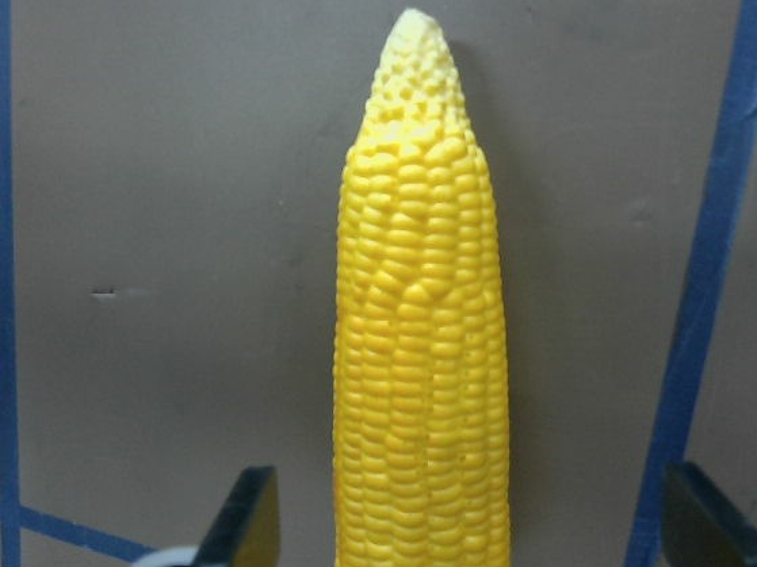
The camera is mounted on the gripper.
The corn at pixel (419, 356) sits 1.4 inches from the gripper's fingertips.
